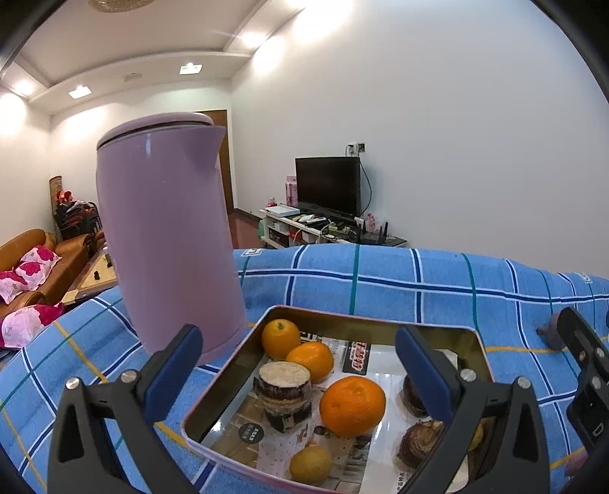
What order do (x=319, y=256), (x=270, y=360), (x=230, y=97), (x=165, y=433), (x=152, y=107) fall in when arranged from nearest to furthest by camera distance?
1. (x=165, y=433)
2. (x=270, y=360)
3. (x=319, y=256)
4. (x=152, y=107)
5. (x=230, y=97)

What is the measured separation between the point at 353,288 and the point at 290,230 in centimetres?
187.2

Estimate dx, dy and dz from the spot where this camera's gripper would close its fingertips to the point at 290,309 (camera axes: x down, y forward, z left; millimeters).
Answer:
(12, 84, 7)

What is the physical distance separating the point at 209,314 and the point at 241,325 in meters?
0.051

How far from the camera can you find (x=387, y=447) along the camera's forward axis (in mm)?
118

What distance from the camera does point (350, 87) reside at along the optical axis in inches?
56.45

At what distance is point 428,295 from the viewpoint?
0.242 m

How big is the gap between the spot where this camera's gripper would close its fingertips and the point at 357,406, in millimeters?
72

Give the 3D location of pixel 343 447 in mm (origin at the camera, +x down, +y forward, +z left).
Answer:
(133, 123, -32)

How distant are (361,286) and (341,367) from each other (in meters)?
0.101

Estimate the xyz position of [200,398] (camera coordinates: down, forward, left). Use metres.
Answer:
(0.088, 0.120, 0.062)

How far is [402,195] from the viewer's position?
55.37 inches

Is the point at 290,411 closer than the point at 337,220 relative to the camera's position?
Yes

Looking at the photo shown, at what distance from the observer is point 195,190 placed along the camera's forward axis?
165 mm

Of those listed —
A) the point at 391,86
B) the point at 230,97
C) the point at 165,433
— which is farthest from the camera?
the point at 230,97

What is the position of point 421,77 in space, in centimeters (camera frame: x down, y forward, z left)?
(-112.9, 95.0, -76.4)

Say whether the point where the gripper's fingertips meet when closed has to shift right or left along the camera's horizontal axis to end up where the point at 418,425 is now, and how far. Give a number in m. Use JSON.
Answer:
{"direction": "right", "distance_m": 0.084}

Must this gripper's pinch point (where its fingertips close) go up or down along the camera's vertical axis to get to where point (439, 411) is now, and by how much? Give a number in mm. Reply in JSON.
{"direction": "down", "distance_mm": 19}

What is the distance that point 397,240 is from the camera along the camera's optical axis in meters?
1.474

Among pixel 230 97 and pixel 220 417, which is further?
pixel 230 97

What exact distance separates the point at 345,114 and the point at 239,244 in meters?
1.940

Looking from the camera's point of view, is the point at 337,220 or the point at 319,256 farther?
the point at 337,220

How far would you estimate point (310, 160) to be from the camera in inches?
74.63

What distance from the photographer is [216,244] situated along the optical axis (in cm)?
19.9

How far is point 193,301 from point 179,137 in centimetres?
13.5

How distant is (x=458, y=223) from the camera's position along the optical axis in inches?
43.64

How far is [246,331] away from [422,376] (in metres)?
0.207
